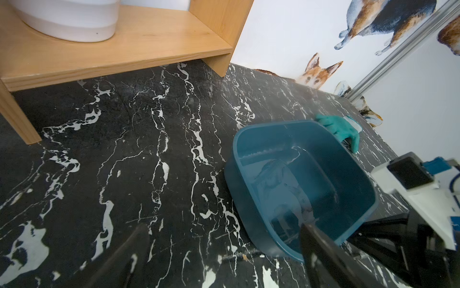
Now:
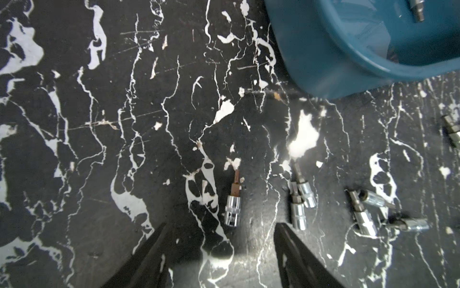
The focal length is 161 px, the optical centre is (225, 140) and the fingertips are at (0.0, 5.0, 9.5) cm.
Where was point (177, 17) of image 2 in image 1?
[171, 202]
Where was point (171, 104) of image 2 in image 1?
[164, 284]
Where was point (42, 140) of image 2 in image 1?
out of view
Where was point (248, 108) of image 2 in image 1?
[226, 274]
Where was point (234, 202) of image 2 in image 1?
out of view
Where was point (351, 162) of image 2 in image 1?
out of view
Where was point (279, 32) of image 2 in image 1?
[238, 206]
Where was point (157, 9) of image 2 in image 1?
[157, 198]
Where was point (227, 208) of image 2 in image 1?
out of view
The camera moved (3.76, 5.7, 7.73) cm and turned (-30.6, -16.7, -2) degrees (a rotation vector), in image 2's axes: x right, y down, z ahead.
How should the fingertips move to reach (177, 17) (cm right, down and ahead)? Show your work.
Match in image 1: (171, 202)
Lens distortion: small, but non-square pixels can throw off triangulation
Depth by eye ≈ 14.1 cm
Right of the camera ≈ -4.1 cm
Down from the camera ≈ -10.1 cm
Offset = (right, down, depth) - fingertips = (-4.1, -10.1, 14.1) - (0.0, 5.0, 9.5) = (-4.1, -15.1, 4.6) cm
Would the fingertips close on that exact spot? no
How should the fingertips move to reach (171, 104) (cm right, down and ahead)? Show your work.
Match in image 1: (164, 284)
Lens distortion: small, but non-square pixels can throw off triangulation
Depth by eye ≈ 13.2 cm
Right of the camera ≈ -4.4 cm
Down from the camera ≈ -2.8 cm
Offset = (right, down, depth) - fingertips = (-4.4, -2.8, 13.2) - (0.0, 5.0, 9.5) = (-4.4, -7.8, 3.7) cm
Would the fingertips close on that exact spot? no
